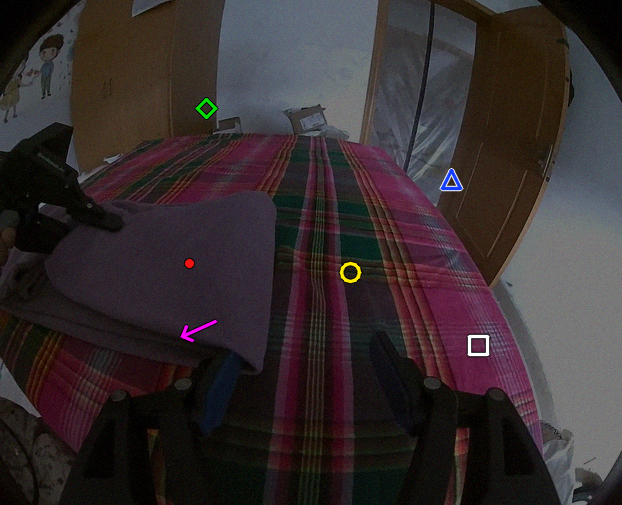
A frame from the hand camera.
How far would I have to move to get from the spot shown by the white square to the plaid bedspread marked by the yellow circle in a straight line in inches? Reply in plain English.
In the real scene, the spot shown by the white square and the plaid bedspread marked by the yellow circle are separated by 4.7 inches, point to point.
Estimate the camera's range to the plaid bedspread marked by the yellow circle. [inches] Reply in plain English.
Seen from the camera, the plaid bedspread marked by the yellow circle lies at a depth of 7.4 inches.
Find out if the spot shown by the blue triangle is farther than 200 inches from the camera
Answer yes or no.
no
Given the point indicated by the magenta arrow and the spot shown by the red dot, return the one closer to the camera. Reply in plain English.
Looking at the point indicated by the magenta arrow and the spot shown by the red dot, what sits nearer the lens is the point indicated by the magenta arrow.
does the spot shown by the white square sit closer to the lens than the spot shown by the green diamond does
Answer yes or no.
yes
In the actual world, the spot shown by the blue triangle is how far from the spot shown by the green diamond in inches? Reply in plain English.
Measured in 3D, the distance from the spot shown by the blue triangle to the spot shown by the green diamond is 74.5 inches.
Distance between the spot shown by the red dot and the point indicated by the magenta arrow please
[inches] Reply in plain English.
Between the spot shown by the red dot and the point indicated by the magenta arrow, the distance is 2.0 inches.
